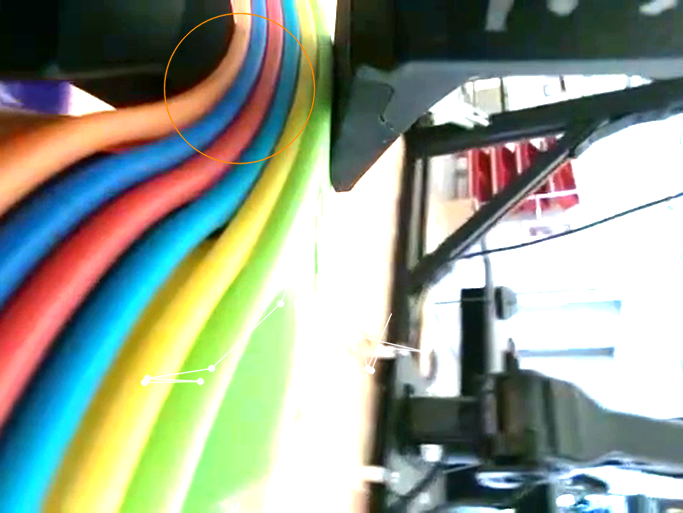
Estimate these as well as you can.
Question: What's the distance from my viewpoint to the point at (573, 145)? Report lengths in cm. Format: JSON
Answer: {"value_cm": 52.2}

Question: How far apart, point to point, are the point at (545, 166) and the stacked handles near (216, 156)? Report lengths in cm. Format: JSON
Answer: {"value_cm": 51.9}

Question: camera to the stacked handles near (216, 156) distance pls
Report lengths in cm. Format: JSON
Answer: {"value_cm": 6.6}

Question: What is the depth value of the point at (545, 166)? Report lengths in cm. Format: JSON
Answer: {"value_cm": 51.6}

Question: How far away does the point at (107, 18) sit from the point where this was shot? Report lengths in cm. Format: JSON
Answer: {"value_cm": 4.8}

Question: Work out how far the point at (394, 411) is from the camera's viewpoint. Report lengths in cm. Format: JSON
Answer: {"value_cm": 41.3}

